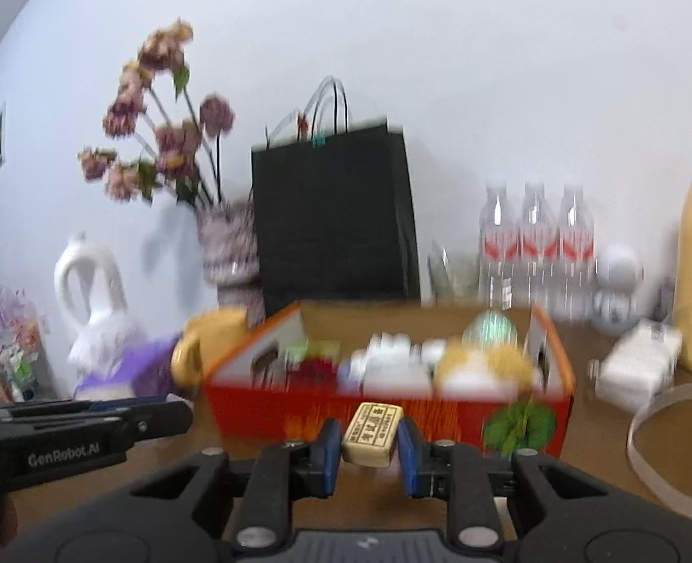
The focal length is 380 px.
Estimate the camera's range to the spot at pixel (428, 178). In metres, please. Approx. 0.613 m
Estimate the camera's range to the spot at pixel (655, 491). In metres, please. Approx. 0.178 m
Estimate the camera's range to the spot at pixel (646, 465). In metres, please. Approx. 0.208 m
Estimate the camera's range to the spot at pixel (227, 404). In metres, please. Approx. 0.329 m
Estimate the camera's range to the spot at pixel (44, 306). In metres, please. Approx. 1.273 m
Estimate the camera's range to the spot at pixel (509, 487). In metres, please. Approx. 0.075 m
